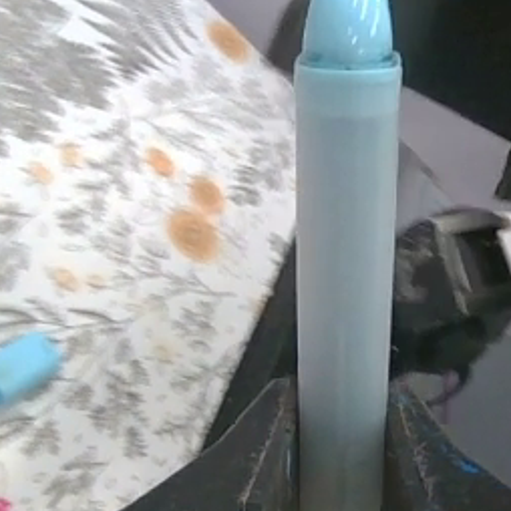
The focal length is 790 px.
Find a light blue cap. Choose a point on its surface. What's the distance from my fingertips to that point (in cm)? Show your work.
Where the fingertips would meet: at (341, 398), depth: about 14.9 cm
Light blue cap: at (17, 367), depth: about 36.7 cm
Ahead = object depth - fingertip depth = 36.7 - 14.9 = 21.8 cm
Right of the fingertips: about -15.3 cm
Down from the fingertips: about 1.2 cm
Distance = sqrt(ahead^2 + right^2 + down^2) = sqrt(21.8^2 + (-15.3)^2 + 1.2^2) = 26.7 cm
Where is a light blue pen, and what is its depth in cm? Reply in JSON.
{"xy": [349, 65], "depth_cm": 10.0}
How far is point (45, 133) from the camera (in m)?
0.468
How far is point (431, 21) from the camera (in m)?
0.202
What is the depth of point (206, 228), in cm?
53.0
